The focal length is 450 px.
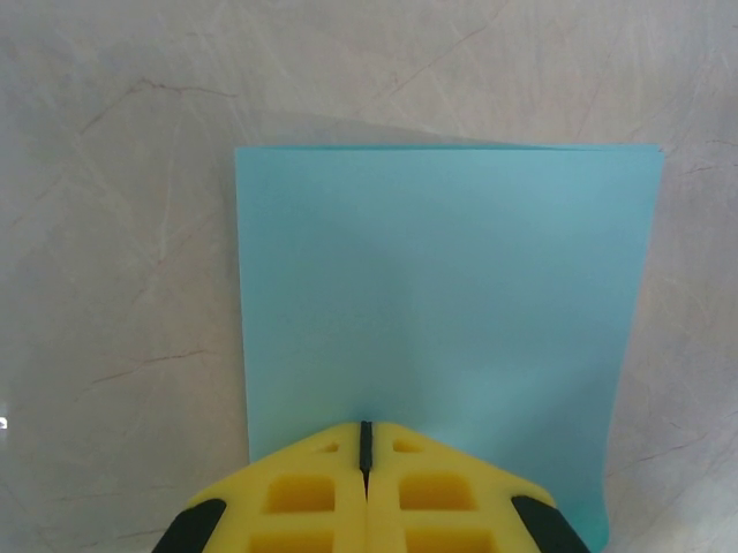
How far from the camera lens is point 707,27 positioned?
100mm

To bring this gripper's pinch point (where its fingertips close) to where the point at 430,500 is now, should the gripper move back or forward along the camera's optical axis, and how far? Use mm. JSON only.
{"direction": "back", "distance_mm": 20}

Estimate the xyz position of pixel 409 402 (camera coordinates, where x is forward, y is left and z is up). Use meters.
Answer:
(0.095, -0.010, -0.026)

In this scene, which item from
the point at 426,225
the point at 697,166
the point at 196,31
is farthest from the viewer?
the point at 697,166

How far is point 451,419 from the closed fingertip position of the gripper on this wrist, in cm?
2.1

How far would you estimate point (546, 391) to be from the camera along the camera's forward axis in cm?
11.2

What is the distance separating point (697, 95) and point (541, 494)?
0.324 feet

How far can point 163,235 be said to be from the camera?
68 mm

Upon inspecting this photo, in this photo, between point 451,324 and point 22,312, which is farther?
point 451,324

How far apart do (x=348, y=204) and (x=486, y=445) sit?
6.9 centimetres

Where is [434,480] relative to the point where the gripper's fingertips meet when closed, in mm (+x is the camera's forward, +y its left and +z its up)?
(-22, -11, 3)

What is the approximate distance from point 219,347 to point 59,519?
0.038 m

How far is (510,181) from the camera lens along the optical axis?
0.294 ft

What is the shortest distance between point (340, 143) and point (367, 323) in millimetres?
33

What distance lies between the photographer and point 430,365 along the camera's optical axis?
0.309ft

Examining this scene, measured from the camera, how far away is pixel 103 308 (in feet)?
0.223

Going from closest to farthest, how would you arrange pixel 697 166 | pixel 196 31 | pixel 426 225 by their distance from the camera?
pixel 196 31 < pixel 426 225 < pixel 697 166

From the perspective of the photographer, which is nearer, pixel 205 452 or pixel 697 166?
pixel 205 452

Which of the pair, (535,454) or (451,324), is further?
(535,454)

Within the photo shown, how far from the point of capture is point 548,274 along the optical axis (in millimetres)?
101

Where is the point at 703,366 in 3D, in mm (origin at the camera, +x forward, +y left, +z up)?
(137, -105, -27)

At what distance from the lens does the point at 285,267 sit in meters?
0.077

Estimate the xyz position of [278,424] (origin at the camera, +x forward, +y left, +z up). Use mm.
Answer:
(85, 16, -27)

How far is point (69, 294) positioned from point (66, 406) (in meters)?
0.018

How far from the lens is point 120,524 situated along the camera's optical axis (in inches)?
3.08

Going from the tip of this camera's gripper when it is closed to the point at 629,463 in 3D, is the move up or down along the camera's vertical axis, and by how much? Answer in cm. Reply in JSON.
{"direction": "down", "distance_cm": 2.1}

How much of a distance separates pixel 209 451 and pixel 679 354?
0.130 meters
